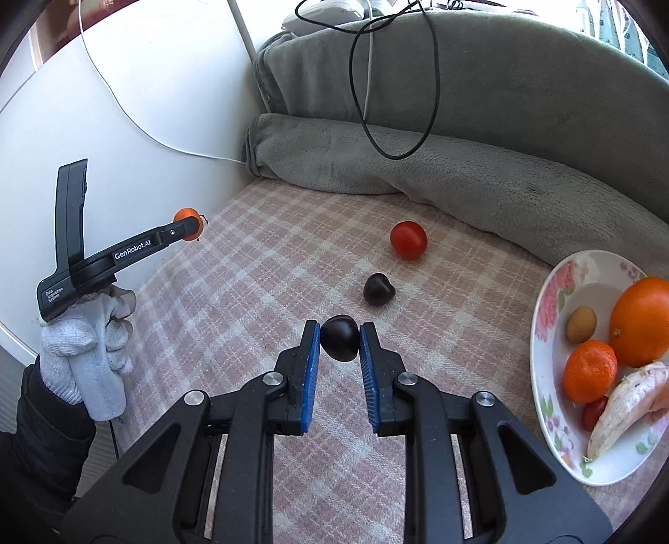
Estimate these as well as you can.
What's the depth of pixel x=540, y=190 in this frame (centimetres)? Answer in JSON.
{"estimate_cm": 14.9}
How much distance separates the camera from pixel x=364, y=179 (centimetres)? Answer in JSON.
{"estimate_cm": 27.5}
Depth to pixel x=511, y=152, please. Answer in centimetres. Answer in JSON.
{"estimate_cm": 16.9}
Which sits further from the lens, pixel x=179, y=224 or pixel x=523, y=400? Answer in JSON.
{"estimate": "pixel x=179, y=224"}
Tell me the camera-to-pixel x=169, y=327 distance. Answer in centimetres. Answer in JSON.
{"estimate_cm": 23.5}
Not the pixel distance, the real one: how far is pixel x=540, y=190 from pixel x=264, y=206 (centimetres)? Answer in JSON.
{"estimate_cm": 32.0}
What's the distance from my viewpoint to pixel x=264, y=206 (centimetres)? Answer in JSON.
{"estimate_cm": 33.6}
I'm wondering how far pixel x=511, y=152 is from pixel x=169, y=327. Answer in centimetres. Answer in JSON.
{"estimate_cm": 38.0}
